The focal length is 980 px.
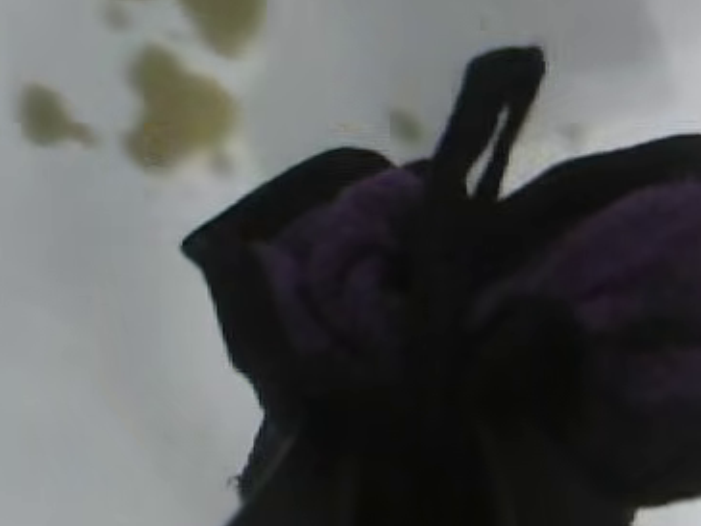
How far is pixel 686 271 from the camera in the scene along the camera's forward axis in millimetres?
131

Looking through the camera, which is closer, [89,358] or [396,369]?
[396,369]

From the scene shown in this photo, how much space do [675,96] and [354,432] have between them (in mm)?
126

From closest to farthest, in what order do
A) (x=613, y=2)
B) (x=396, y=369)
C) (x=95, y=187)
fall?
(x=396, y=369)
(x=613, y=2)
(x=95, y=187)

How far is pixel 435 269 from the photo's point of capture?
0.124 meters

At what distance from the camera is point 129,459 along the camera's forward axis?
279 mm

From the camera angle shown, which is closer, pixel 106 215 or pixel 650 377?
pixel 650 377

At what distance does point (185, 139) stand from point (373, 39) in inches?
2.12

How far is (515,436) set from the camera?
0.100 meters

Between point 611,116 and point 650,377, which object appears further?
point 611,116

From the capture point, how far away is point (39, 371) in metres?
0.276

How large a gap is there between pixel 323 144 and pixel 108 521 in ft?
0.438

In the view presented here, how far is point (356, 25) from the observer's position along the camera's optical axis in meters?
0.211

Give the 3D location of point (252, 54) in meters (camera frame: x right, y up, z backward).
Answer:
(-0.022, 0.047, -0.221)

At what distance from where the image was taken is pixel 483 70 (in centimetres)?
20.7

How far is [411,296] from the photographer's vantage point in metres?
0.123

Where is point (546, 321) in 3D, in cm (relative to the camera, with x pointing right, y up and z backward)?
(2.5, -0.7, -12.4)

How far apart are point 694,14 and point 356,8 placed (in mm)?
70

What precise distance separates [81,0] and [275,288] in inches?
5.20

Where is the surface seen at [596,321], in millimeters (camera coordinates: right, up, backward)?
(32, -8, -127)

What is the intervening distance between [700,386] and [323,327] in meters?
0.049

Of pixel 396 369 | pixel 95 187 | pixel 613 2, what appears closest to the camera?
pixel 396 369

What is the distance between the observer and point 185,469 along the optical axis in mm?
275
